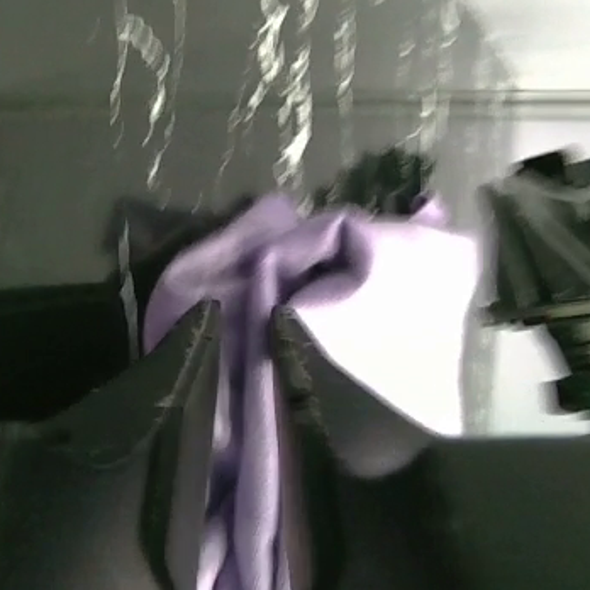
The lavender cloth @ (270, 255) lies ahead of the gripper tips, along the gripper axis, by 0.9cm.
